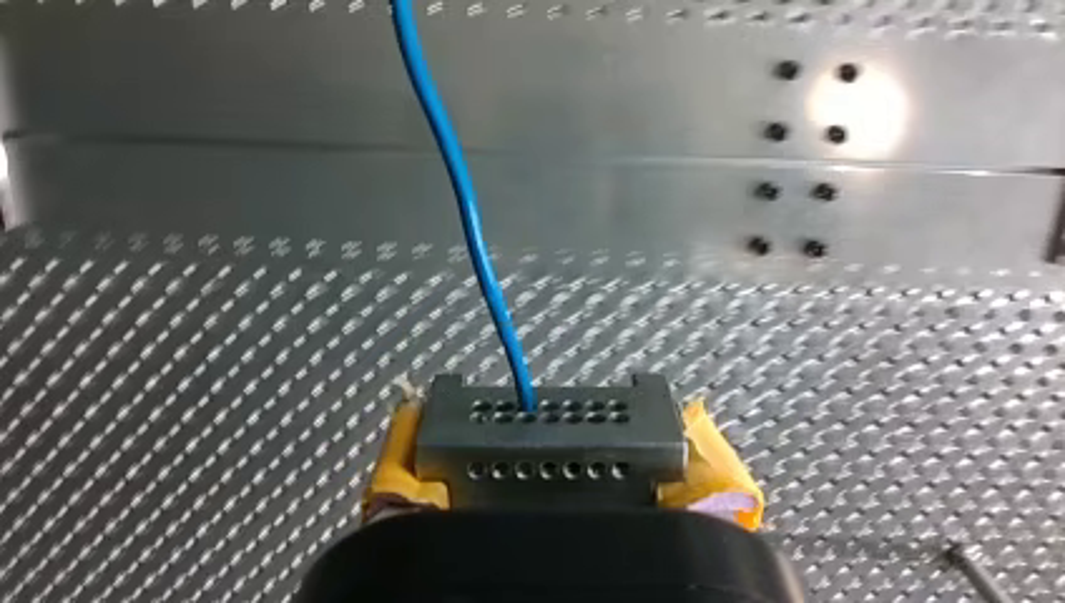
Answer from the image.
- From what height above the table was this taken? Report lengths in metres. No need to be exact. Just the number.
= 0.41
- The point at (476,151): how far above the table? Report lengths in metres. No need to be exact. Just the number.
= 0.00
